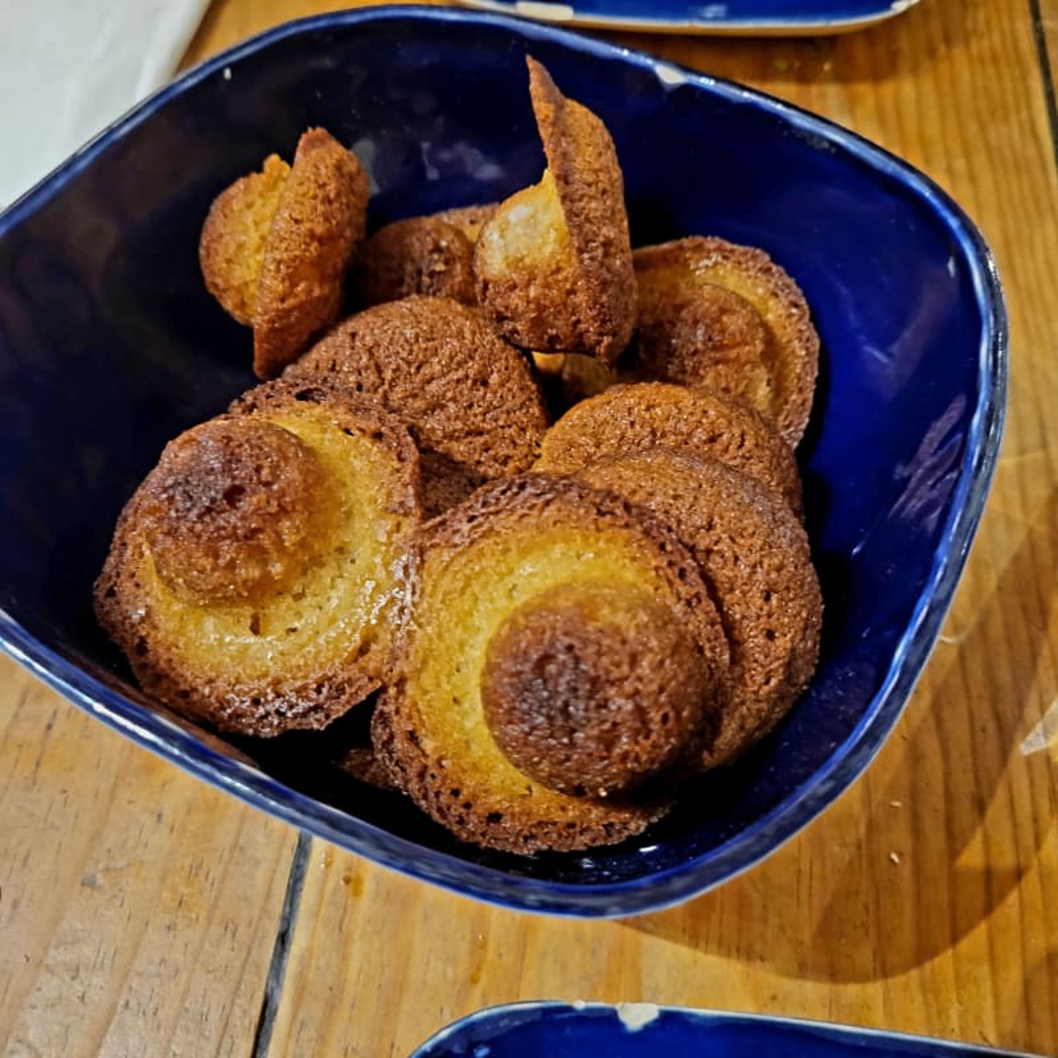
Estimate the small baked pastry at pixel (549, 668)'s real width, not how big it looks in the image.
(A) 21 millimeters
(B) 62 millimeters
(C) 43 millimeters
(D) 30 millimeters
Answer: B
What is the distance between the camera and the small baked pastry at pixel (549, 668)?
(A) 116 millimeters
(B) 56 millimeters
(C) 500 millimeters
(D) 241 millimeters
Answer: D
